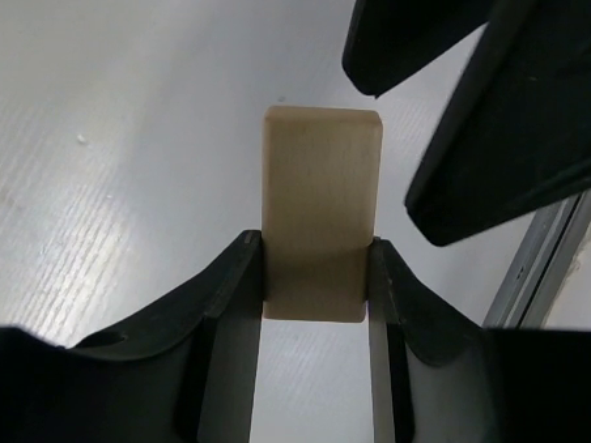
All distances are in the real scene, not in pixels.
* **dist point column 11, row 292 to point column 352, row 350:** 195 mm
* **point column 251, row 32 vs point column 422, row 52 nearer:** point column 422, row 52
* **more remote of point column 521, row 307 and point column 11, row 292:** point column 521, row 307
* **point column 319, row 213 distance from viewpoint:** 136 mm
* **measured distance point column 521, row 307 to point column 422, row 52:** 290 mm
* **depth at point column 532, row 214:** 351 mm
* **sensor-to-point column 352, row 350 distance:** 330 mm
